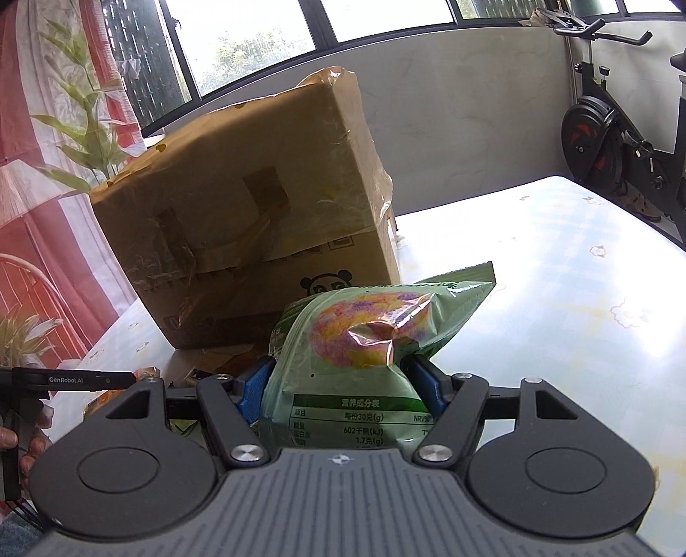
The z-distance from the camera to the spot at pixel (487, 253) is 34.2 cm.
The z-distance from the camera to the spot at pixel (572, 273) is 25.4 cm.
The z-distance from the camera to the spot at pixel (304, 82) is 19.6 cm.
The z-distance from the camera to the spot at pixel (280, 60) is 134.5 cm.
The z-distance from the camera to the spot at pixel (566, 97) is 126.8 cm.
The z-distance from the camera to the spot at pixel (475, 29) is 113.7 cm.
